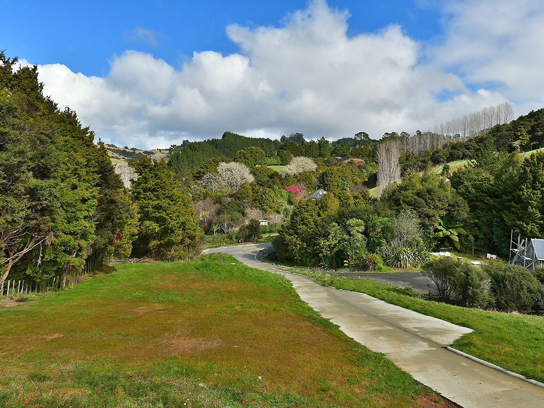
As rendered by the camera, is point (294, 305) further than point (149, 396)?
Yes

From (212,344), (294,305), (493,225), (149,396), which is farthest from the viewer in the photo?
(493,225)

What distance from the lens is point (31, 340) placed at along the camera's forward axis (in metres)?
8.98

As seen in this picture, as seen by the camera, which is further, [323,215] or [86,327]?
[323,215]

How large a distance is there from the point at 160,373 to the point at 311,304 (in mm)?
9525

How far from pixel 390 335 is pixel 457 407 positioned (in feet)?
14.8

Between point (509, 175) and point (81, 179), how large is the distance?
41.6 meters

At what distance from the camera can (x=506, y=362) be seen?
7377 millimetres

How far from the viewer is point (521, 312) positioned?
15.2m

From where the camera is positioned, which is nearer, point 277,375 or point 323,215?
point 277,375

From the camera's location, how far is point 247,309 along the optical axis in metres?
13.6

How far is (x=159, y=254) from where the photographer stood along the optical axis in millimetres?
35886

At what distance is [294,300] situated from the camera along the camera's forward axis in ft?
52.2

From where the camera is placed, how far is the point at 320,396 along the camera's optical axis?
5.94 m

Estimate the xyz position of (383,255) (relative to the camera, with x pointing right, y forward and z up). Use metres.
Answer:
(10.49, 30.30, -4.83)

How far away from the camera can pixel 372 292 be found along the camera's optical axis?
674 inches

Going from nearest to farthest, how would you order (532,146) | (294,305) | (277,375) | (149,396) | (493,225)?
1. (149,396)
2. (277,375)
3. (294,305)
4. (493,225)
5. (532,146)

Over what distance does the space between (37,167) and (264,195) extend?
2078 inches

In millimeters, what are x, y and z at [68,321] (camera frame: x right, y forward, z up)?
(-6958, 11263, -4020)

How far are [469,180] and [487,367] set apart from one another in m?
39.0

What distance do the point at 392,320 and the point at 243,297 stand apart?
292 inches

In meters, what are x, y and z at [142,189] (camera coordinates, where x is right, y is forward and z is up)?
(-13.31, 33.81, 1.46)

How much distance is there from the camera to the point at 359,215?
34688mm
